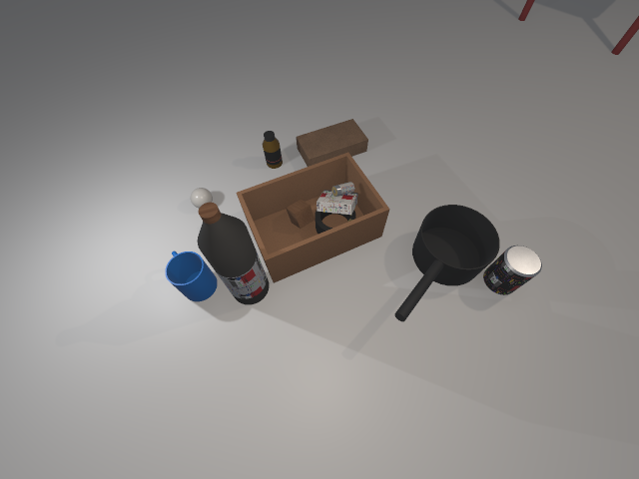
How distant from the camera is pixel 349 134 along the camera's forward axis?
939 millimetres

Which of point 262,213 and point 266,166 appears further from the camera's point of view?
point 266,166

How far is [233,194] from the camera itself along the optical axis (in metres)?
0.894

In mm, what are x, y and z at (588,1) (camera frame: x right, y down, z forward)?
(1217, -1077, 1420)

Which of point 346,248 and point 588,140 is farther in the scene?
point 588,140

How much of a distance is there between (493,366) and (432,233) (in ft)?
1.081

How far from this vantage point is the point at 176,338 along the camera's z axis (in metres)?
0.690

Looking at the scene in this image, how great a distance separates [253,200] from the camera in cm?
77.4

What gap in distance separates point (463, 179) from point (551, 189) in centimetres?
23.8

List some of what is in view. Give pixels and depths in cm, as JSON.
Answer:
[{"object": "box", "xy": [331, 142], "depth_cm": 92.3}, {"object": "pot", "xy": [452, 244], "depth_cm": 79.0}, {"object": "block", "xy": [301, 214], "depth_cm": 78.3}, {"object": "mug", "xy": [187, 271], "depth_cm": 74.4}]

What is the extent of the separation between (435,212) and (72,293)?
2.913ft

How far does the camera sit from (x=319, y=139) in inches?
36.63

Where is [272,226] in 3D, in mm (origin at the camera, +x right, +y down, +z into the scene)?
(-126, -36, 832)

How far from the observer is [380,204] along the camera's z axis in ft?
2.356

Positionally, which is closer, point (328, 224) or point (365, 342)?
point (365, 342)

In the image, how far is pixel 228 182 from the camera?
917mm

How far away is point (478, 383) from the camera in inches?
24.86

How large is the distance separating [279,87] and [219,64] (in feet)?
0.948
